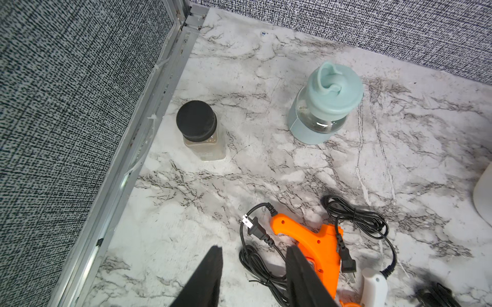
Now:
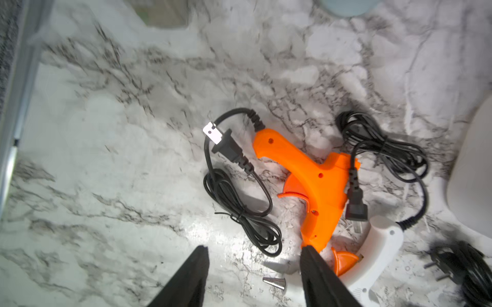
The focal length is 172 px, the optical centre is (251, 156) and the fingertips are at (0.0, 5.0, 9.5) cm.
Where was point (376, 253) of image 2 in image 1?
[372, 299]
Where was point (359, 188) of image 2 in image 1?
[345, 248]
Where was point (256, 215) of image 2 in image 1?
[279, 278]
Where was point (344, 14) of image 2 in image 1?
[311, 143]
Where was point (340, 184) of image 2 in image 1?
[332, 246]
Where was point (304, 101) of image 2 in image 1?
[299, 192]
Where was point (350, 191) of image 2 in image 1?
[340, 250]
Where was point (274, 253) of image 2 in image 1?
out of view
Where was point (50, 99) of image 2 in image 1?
[136, 209]
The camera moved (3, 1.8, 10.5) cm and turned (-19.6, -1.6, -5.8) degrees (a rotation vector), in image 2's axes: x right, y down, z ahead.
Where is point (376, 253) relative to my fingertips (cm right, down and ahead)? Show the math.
In image 1: (372, 299)
Lens distortion: small, but non-square pixels can throw off triangulation
Depth by eye ≈ 17.5 cm
Right of the camera ≈ 12.8 cm
Down from the camera ≈ 9.3 cm
From the fingertips = (right, down, depth) − fingertips = (12.8, 9.3, 17.5) − (0.0, 5.0, 9.5) = (12.8, 4.3, 8.0) cm
Between the fingers? no
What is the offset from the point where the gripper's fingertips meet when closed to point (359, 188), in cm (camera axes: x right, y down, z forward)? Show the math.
In image 1: (345, 248)
Lens distortion: small, but non-square pixels can throw off triangulation
Depth by eye ≈ 16.0 cm
Right of the camera ≈ 10.0 cm
Down from the camera ≈ 2.8 cm
From the fingertips = (right, down, depth) − fingertips = (10.0, 2.8, 16.0) − (0.0, 5.0, 9.5) = (10.0, -2.2, 6.5) cm
Between the fingers? no
